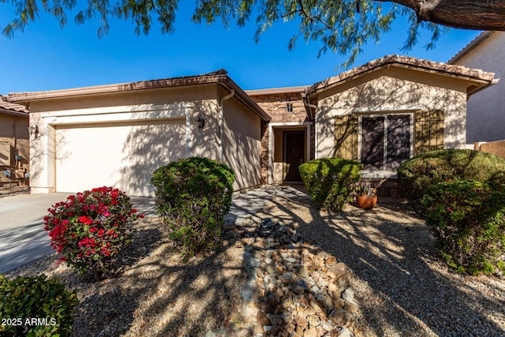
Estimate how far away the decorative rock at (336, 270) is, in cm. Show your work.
Edges: (327, 270), (347, 270)
Real size ≈ 23.9 cm
Size in pixels = 347 − 327 = 20 px
Focal length ≈ 220 px
Distance = focal length × real size ÷ size in pixels = 220 × 23.9 ÷ 20 = 262.9 cm
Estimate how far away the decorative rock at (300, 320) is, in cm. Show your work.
Edges: (293, 318), (307, 323)
Real size ≈ 14.0 cm
Size in pixels = √((307 − 293)² + (323 − 318)²) = 15 px
Distance = focal length × real size ÷ size in pixels = 220 × 14.0 ÷ 15 = 205.3 cm
